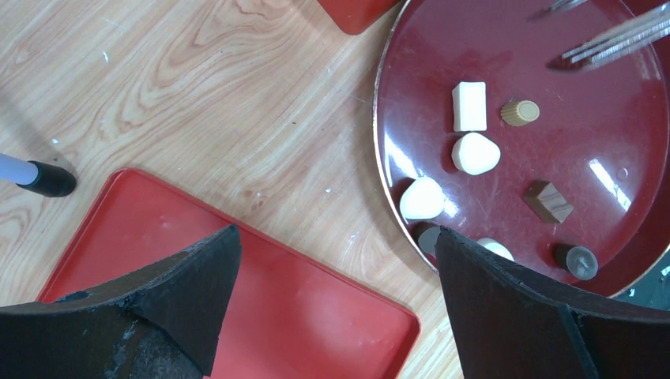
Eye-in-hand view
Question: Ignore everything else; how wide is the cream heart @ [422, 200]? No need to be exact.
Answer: 3 centimeters

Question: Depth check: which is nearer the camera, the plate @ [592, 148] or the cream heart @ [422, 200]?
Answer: the cream heart

